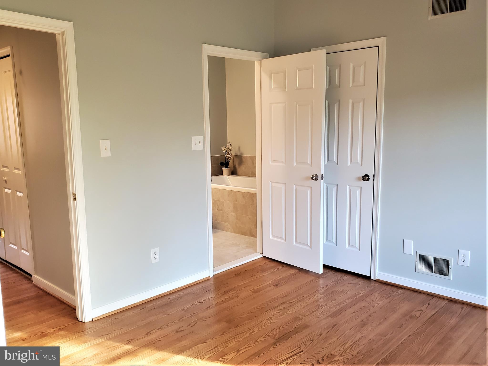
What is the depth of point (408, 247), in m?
3.067
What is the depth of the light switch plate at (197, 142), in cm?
319.2
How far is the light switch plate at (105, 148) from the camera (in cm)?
263.9
